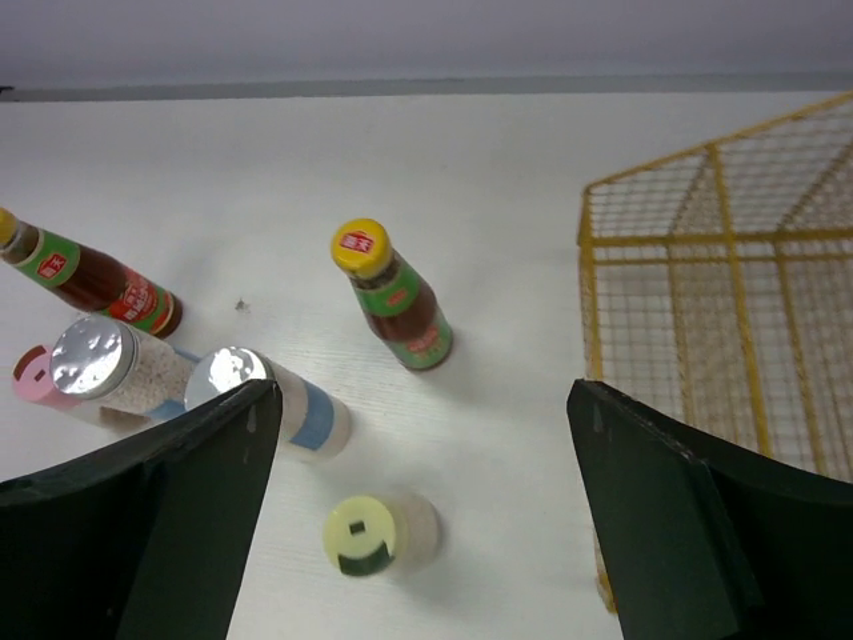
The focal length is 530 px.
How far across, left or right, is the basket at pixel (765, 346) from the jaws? 26.3 centimetres to the right.
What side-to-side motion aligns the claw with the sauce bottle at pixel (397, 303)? 1.6 centimetres to the left.
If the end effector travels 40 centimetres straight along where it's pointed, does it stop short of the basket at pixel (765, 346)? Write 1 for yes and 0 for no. 0
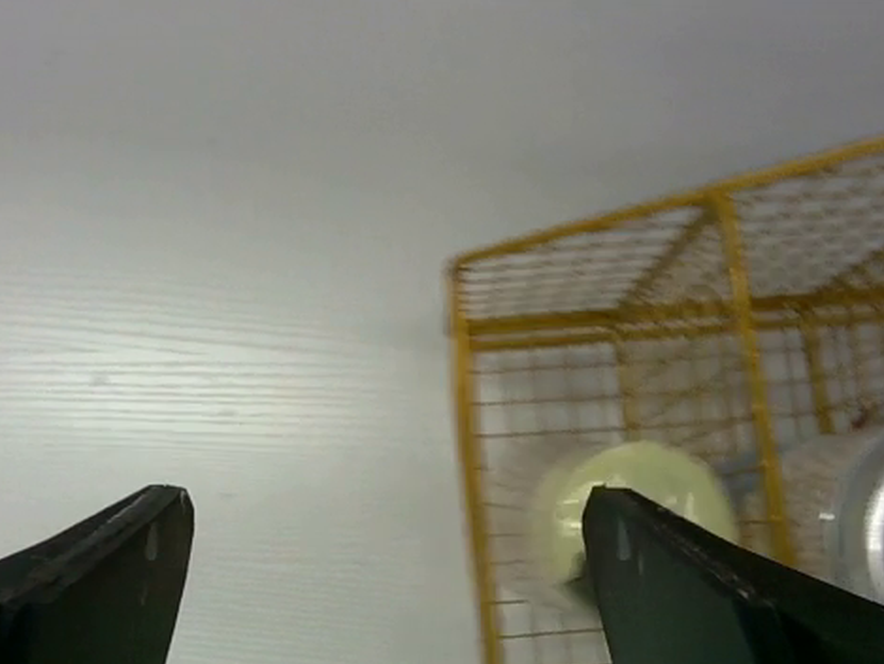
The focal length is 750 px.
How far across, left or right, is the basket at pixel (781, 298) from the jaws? 17.0 centimetres to the right.
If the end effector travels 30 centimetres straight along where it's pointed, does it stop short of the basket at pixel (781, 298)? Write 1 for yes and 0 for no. 0
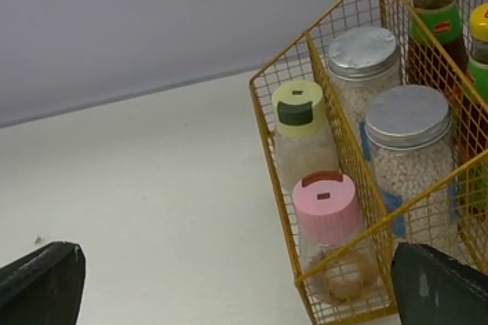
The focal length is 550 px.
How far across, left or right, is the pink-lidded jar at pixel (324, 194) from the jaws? 6.3 centimetres to the right.
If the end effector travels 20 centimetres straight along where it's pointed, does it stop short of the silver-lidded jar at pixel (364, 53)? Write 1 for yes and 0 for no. 1
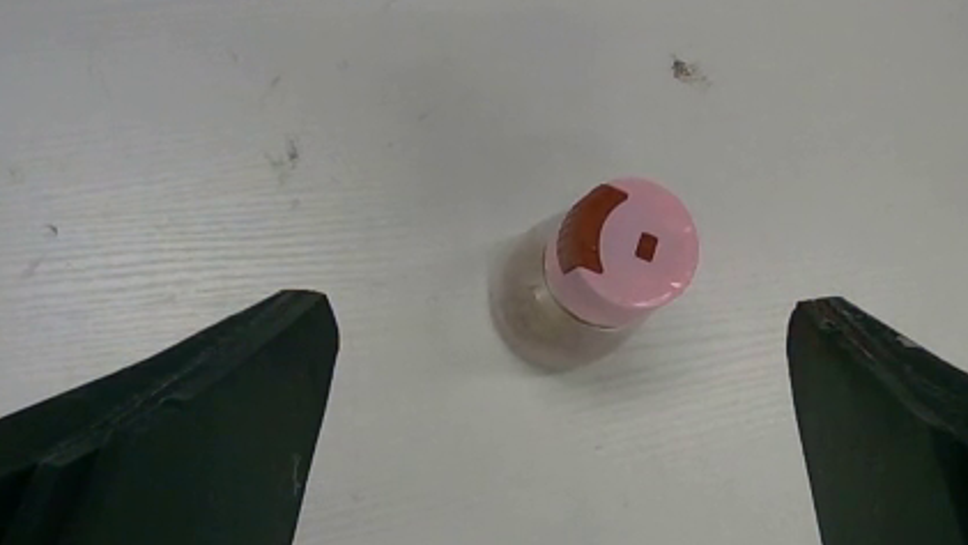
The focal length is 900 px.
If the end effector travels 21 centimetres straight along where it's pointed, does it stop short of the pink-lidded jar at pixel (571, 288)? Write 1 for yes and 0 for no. 0
